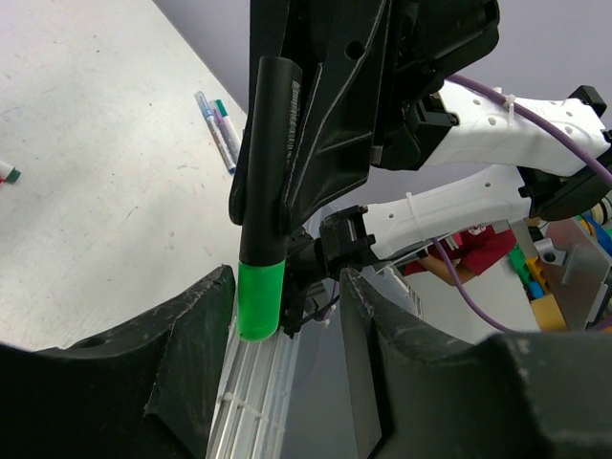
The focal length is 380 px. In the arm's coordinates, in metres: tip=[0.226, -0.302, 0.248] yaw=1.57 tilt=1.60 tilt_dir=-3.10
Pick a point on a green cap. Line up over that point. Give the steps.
Green cap: pixel (260, 282)
Spot straight below the gripper: (20, 396)
Error right in the image ≈ -0.011 m, ignoring height (the point only appears right of the landing spot because of the viewpoint)
Error up in the image ≈ -0.009 m, ignoring height (the point only appears above the landing spot because of the viewpoint)
Image right, in the arm's axes = (cos(yaw), sin(yaw)) = (cos(1.57), sin(1.57)) = (0.001, 1.000)
Image up, in the arm's axes = (-sin(yaw), cos(yaw)) = (-1.000, 0.001)
Move = error right × image right + error up × image up = -0.011 × (0.001, 1.000) + (-0.009) × (-1.000, 0.001) = (0.009, -0.011) m
Goal = tip + move = (0.226, -0.302) + (0.009, -0.011) = (0.235, -0.313) m
Distance to move = √(0.009² + (-0.011)²) = 0.014 m
Lined up to begin with (within 0.02 m)? 0.014 < 0.02, so yes
